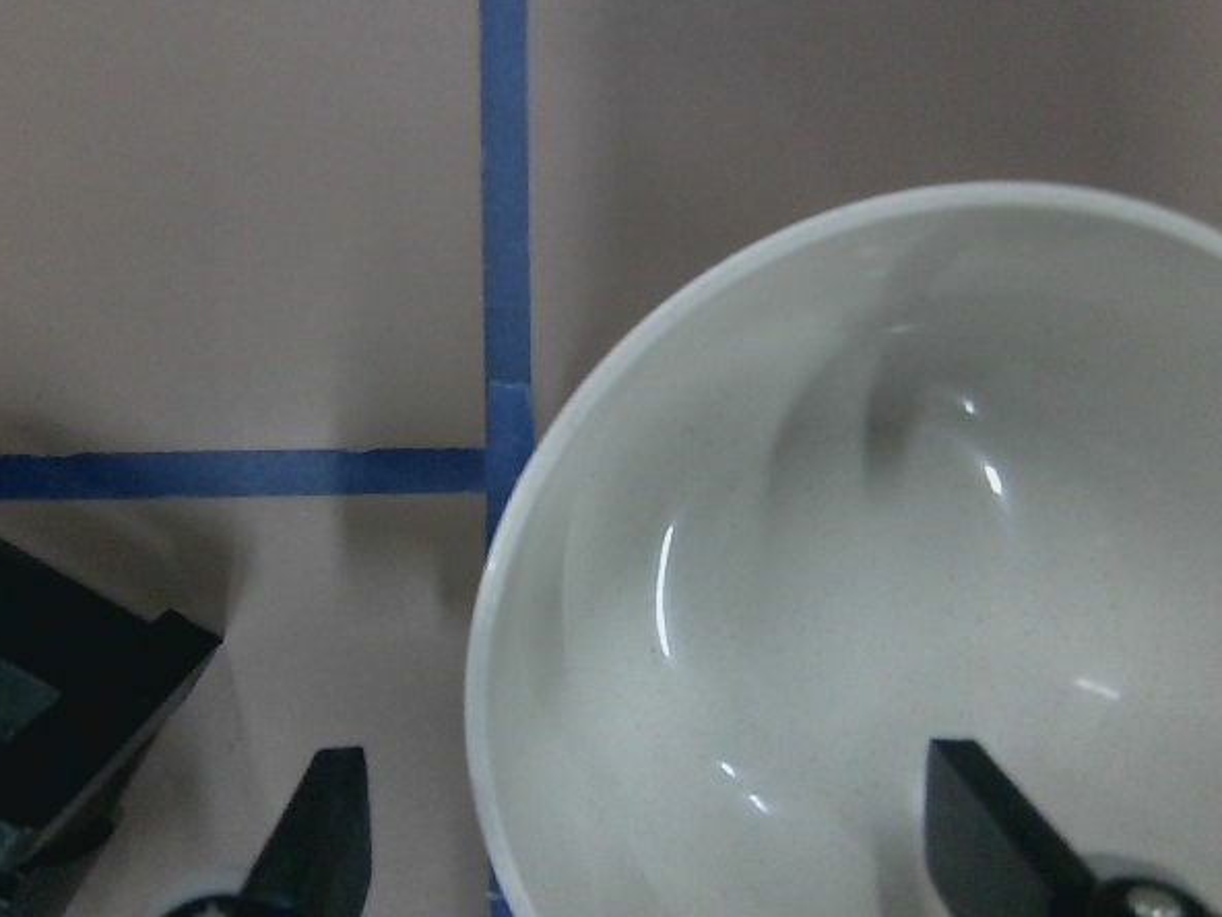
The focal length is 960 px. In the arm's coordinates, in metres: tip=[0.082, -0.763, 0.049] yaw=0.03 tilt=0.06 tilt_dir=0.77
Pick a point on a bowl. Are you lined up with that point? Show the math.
Bowl: pixel (880, 498)
Where the gripper would land: (624, 704)
Error right in the image ≈ 0.055 m
Error up in the image ≈ 0.037 m
Image right, in the arm's axes = (cos(yaw), sin(yaw)) = (cos(0.03), sin(0.03)) = (1.000, 0.030)
Image up, in the arm's axes = (-sin(yaw), cos(yaw)) = (-0.030, 1.000)
Move = error right × image right + error up × image up = 0.055 × (1.000, 0.030) + 0.037 × (-0.030, 1.000) = (0.054, 0.039) m
New position = tip + move = (0.082, -0.763) + (0.054, 0.039) = (0.136, -0.724) m
Distance to move = √(0.054² + 0.039²) = 0.067 m
Lined up (within 0.02 m)? 0.067 ≥ 0.02, so no
